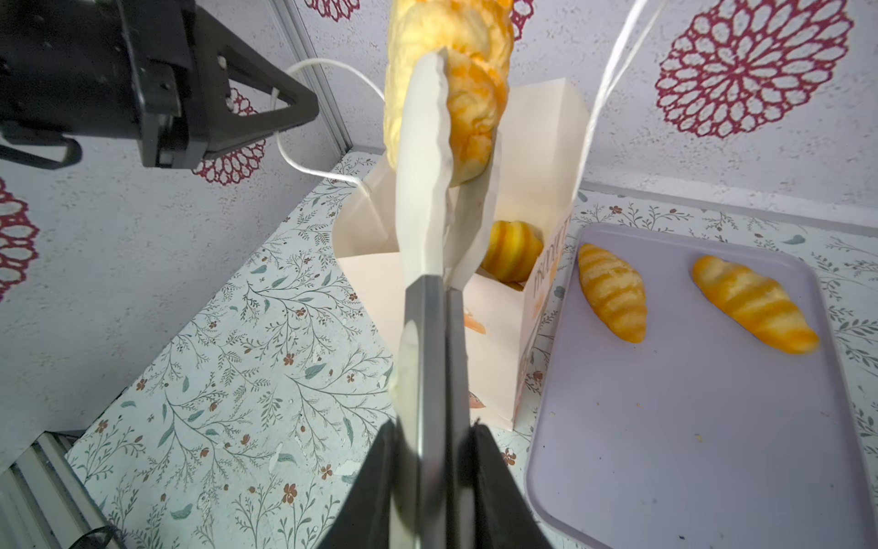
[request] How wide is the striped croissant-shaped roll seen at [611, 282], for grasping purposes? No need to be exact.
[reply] ~0.07 m
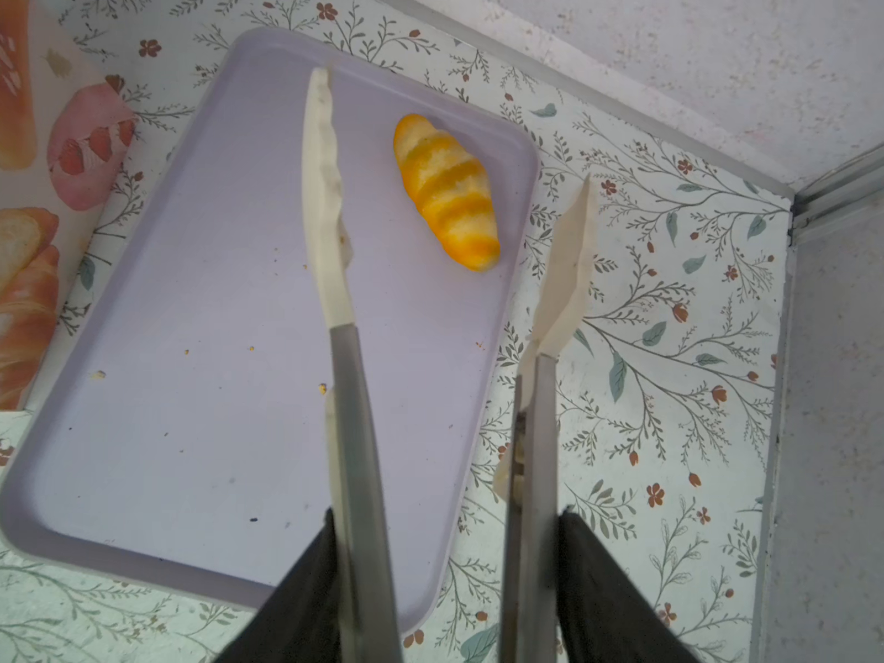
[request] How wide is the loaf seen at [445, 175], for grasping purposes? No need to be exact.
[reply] ~0.06 m
